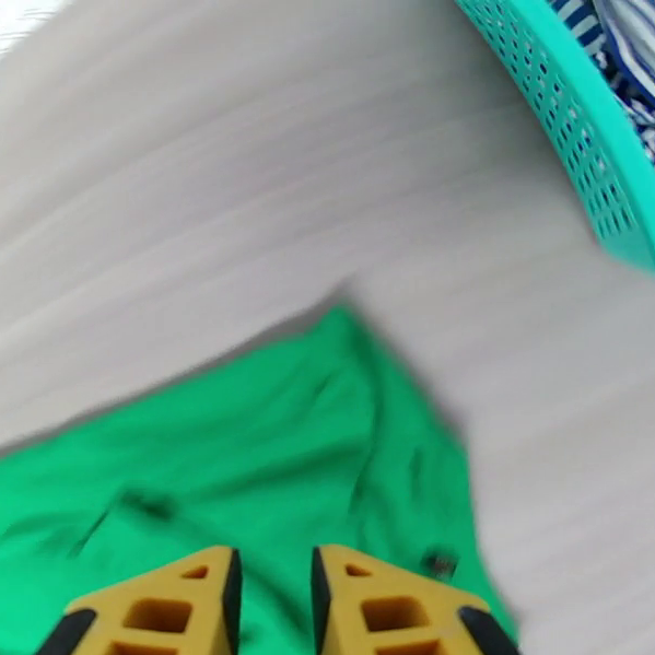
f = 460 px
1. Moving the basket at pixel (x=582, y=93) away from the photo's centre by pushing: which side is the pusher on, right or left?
left
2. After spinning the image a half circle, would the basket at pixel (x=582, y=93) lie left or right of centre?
left
